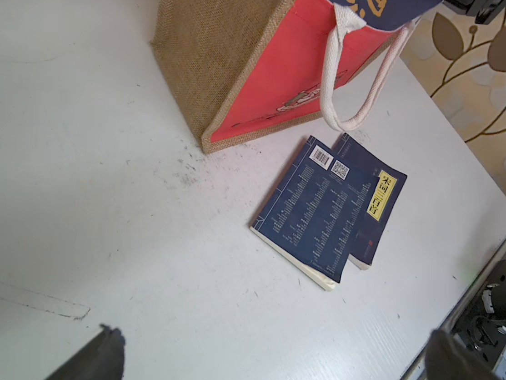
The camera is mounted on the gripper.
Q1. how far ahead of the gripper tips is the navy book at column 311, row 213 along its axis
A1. Estimated 29.1 centimeters.

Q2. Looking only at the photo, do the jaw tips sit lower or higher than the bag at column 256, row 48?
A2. The jaw tips are lower in the photo.

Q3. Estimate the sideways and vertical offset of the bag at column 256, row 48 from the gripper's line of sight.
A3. You'd go 1.8 centimeters to the left and 5.6 centimeters up.

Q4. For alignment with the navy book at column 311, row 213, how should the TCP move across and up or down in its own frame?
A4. The alignment correction needed for the navy book at column 311, row 213 in the gripper's own frame is 5.0 centimeters to the right and 14.9 centimeters down.

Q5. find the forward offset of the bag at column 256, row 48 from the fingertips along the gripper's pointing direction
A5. 25.2 centimeters or so.

